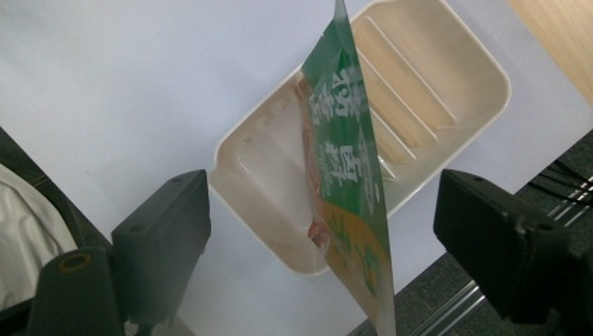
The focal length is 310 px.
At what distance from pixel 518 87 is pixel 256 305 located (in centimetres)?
37.5

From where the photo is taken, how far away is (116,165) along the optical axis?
0.333 metres

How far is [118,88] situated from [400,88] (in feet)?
0.964

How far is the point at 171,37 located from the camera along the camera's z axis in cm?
32.0

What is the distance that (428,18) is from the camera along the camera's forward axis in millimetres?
255

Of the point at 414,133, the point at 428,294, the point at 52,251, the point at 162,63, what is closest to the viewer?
the point at 414,133

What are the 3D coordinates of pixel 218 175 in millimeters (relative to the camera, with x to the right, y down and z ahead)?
(-70, 7, 276)

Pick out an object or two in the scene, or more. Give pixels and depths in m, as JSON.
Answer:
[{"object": "tray", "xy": [448, 69], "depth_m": 0.277}, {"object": "packet", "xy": [346, 174], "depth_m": 0.171}]

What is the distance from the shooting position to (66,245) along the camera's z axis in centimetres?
43.8

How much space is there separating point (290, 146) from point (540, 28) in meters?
0.296

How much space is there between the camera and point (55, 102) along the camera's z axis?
32.7 cm

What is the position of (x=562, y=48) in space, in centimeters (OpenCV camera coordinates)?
(28.3, -12.7, 32.1)

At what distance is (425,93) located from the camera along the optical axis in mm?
283

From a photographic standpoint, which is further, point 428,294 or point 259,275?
point 428,294

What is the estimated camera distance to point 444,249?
33.7cm

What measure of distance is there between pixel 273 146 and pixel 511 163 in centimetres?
26.2

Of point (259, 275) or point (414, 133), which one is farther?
point (259, 275)

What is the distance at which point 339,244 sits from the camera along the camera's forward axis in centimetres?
21.0
